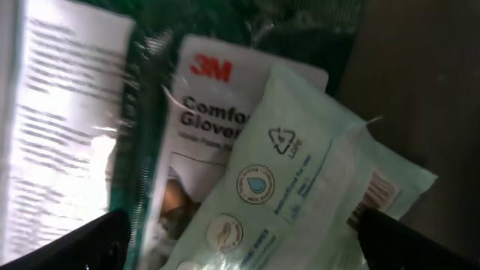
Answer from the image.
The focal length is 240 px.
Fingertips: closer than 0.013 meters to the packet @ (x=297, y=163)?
No.
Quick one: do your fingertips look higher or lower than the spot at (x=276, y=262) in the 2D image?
Higher.
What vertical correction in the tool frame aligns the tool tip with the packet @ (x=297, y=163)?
Up by 0.022 meters.
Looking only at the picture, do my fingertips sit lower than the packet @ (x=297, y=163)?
Yes.
